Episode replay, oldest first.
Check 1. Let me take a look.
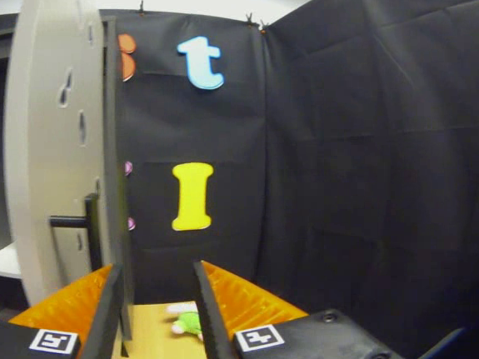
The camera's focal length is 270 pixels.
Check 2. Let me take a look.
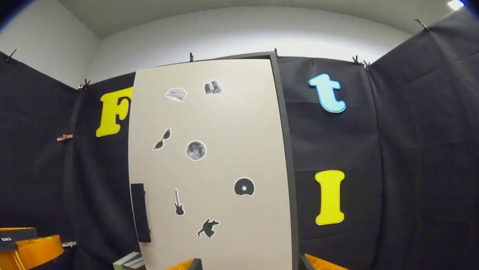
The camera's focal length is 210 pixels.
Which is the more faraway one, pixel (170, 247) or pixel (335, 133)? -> Pixel (335, 133) is further.
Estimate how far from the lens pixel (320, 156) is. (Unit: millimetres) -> Maybe 939 mm.
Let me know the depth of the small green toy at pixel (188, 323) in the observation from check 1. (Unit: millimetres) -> I'd say 677 mm.
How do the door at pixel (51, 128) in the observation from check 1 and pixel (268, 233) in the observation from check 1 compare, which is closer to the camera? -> The door at pixel (51, 128) in the observation from check 1 is nearer the lens.
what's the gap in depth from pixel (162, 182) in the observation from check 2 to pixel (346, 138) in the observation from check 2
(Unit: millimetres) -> by 564 mm
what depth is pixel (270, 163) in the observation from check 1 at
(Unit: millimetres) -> Looks like 1187 mm.
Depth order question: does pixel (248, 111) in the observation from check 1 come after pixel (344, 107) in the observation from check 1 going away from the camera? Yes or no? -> Yes.
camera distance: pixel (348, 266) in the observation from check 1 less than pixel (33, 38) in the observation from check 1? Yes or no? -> No.
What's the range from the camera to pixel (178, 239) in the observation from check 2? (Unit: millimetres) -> It's about 365 mm away.
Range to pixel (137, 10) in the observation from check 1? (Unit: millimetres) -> That's 851 mm.
